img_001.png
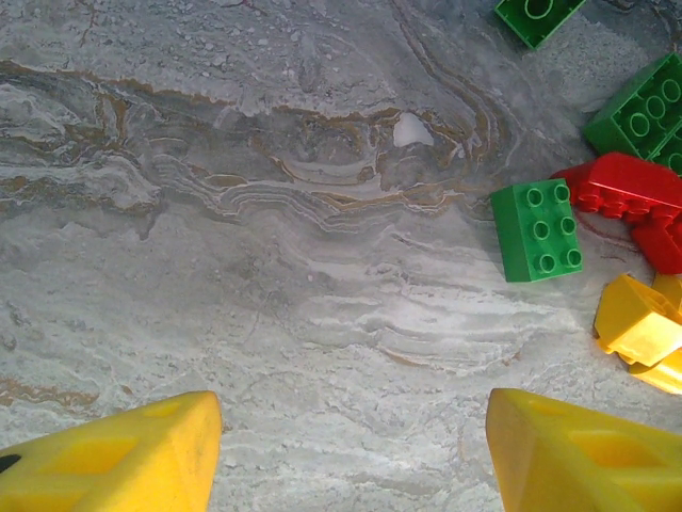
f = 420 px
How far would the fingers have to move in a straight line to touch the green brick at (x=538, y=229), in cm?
15.0 centimeters
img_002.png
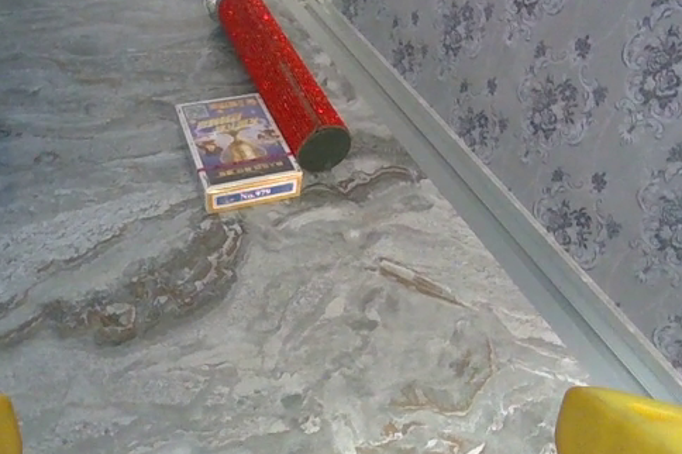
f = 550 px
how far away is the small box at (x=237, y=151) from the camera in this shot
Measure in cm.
34.3 centimeters
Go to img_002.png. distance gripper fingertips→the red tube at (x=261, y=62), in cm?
32.8 centimeters
